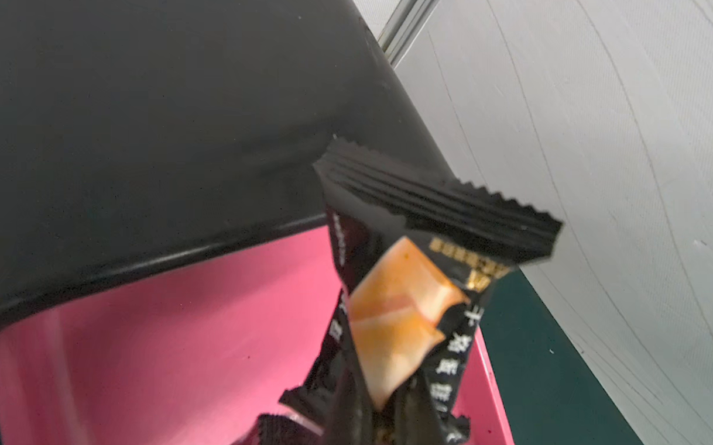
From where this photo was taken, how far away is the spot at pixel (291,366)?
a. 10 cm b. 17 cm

b.

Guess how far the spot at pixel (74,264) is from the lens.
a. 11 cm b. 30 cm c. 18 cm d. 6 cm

a.

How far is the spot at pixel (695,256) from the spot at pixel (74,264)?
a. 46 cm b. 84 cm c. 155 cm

a.

